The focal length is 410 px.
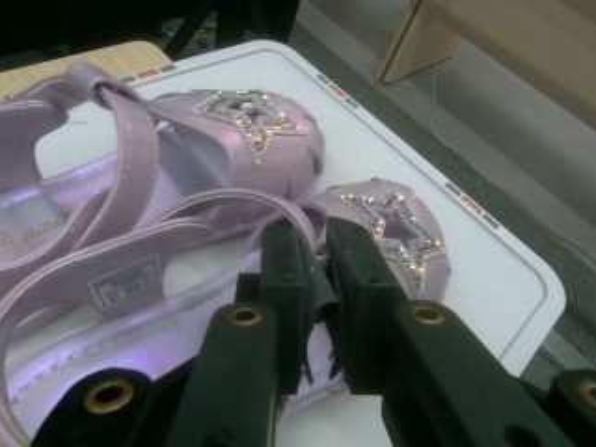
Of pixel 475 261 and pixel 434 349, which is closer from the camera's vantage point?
pixel 434 349

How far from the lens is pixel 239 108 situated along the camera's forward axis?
17.1 centimetres

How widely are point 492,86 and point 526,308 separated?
8.296 ft

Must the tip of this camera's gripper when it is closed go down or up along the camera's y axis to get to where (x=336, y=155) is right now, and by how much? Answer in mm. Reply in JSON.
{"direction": "up", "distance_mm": 46}

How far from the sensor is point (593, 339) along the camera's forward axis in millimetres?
1533

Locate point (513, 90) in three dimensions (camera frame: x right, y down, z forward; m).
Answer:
(1.239, -0.771, 2.408)

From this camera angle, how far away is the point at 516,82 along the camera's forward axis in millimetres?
2466

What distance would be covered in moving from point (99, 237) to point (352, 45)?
241.0cm

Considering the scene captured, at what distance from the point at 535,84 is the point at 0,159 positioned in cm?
178.7

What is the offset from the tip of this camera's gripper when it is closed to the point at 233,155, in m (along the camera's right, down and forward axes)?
(-0.027, -0.033, 0.045)

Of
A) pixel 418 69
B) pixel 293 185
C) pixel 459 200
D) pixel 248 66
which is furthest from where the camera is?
pixel 418 69

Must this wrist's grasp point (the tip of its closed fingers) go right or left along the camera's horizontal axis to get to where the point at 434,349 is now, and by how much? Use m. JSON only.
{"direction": "right", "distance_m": 0.019}

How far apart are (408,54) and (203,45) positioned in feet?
3.404

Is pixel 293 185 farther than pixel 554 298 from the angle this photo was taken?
No

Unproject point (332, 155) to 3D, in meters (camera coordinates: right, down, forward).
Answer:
(0.019, -0.039, 0.236)

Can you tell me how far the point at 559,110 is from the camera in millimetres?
2412

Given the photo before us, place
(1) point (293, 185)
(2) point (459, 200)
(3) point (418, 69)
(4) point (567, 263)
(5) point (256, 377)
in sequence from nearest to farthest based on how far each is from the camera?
(5) point (256, 377)
(1) point (293, 185)
(2) point (459, 200)
(4) point (567, 263)
(3) point (418, 69)

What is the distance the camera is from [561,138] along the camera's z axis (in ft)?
7.391

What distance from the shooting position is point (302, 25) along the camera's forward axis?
2.298 metres

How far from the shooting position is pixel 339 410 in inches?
6.12

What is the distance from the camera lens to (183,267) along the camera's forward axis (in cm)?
16.7

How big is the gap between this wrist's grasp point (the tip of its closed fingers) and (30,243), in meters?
0.113

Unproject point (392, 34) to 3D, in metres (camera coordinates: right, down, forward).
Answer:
(0.514, -1.043, 2.259)

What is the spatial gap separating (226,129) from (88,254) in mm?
78

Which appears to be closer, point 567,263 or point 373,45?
point 567,263

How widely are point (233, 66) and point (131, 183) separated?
0.176 m

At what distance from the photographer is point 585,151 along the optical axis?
2.236 metres
